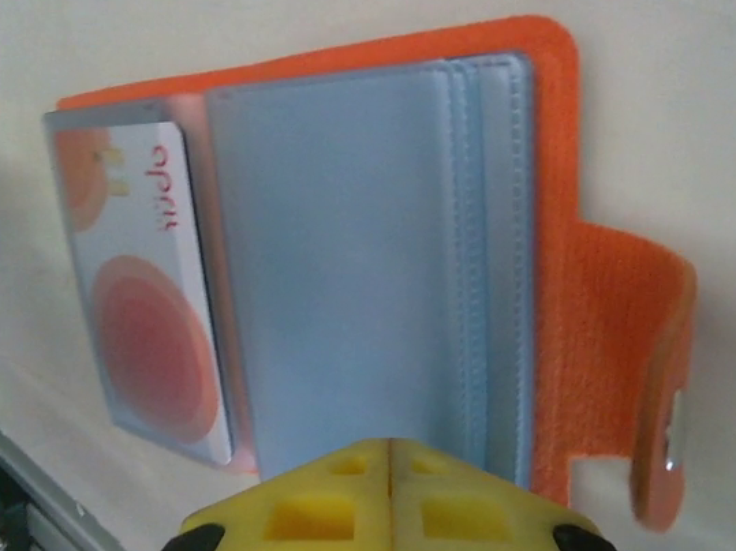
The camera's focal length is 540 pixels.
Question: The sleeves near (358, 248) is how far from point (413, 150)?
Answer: 0.8 in

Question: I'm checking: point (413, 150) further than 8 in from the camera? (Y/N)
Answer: N

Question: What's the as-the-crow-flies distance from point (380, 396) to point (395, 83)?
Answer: 2.3 in

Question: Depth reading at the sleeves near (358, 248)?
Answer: 3.8 in

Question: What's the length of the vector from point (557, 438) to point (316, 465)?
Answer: 1.7 in

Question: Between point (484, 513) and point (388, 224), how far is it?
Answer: 1.9 in

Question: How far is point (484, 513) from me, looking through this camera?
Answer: 2.8 in

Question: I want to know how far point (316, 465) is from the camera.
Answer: 3.2 in

